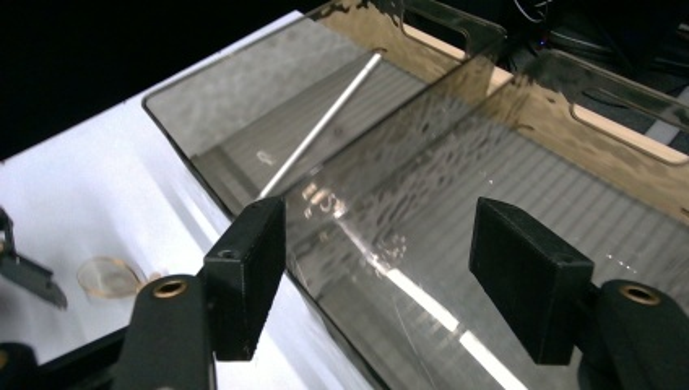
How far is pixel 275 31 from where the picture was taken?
1.040ft

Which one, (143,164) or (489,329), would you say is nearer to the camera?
(489,329)

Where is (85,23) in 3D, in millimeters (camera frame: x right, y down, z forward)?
(-324, -215, 439)

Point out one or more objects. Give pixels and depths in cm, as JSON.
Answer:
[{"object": "smoky bin", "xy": [455, 202], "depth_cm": 28.5}]

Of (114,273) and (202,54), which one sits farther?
(202,54)

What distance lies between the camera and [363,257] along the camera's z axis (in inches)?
10.40

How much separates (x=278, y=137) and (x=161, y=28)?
0.320m

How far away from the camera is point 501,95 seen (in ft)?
0.845

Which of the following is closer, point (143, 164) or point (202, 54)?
point (143, 164)

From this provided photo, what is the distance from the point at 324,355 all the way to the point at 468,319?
9.8 cm

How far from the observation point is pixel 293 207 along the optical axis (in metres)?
0.222

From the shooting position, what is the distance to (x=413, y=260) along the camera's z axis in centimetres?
25.9

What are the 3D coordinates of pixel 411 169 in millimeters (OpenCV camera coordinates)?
(44, -16, 227)

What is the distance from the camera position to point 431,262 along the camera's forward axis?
257 millimetres

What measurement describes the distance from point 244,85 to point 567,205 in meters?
0.294

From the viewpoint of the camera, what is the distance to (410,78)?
37.6 cm

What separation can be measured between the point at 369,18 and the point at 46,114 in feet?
1.388

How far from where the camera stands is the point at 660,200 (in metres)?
0.265
